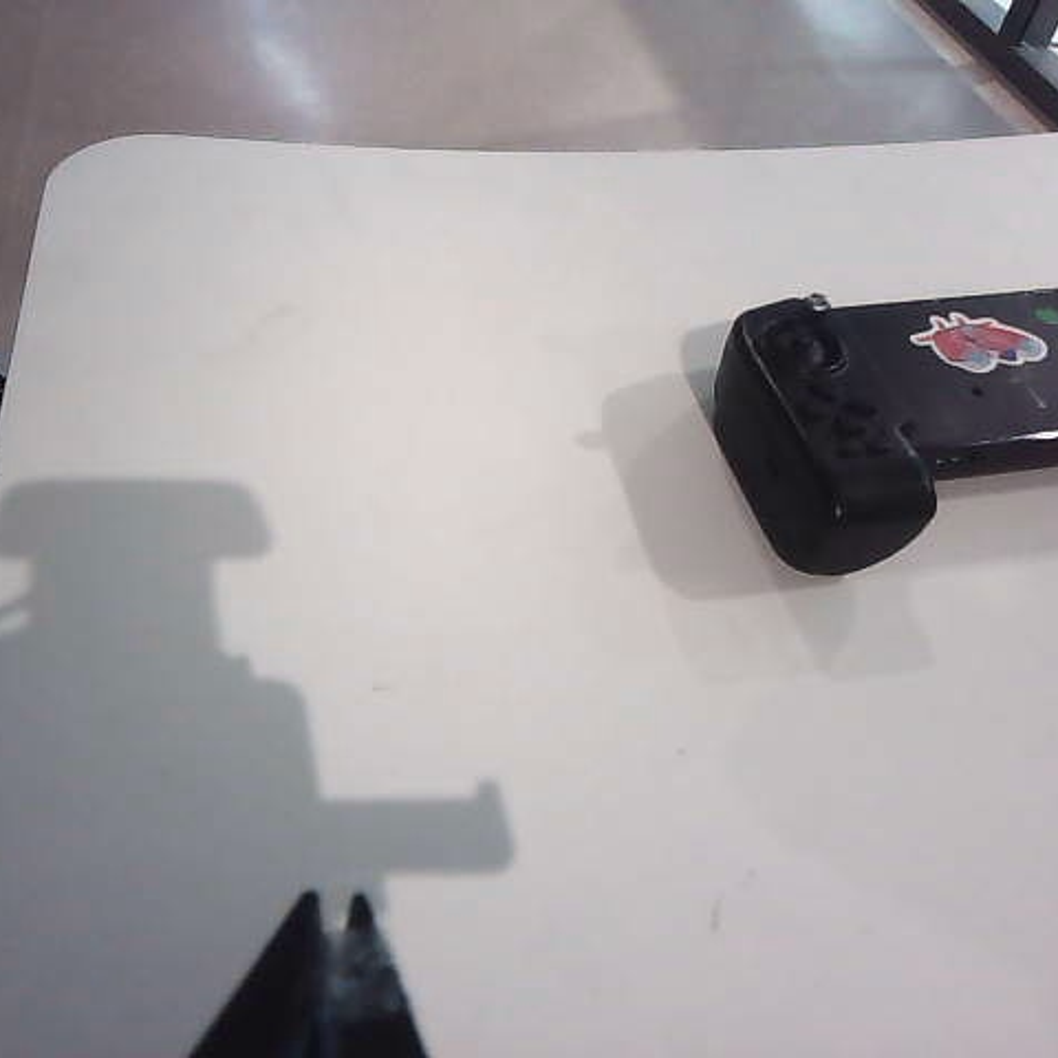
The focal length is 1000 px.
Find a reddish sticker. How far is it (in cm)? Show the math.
Position in the image: (988, 342)
Edges: (911, 335), (1046, 354)
Size in the image = √((1046 - 911)² + (354 - 335)²) = 136 px
Actual size ≈ 5.1 cm
Depth = focal length × actual size / size in the image = 1000 × 5.1 / 136 = 37.5 cm
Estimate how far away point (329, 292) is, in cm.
43.3
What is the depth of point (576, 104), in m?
1.952
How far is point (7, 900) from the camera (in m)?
0.266
